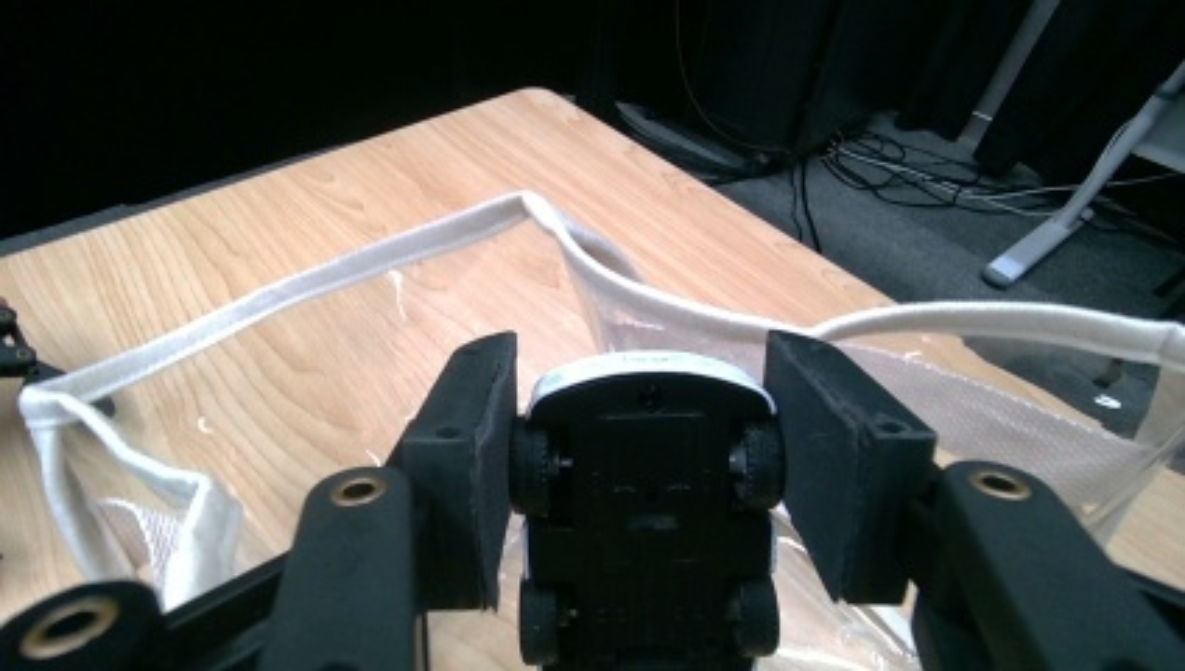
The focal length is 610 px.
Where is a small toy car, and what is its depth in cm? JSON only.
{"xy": [646, 504], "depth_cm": 9.3}
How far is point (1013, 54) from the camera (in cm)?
178.9
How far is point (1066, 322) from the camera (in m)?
0.14
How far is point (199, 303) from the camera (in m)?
0.39
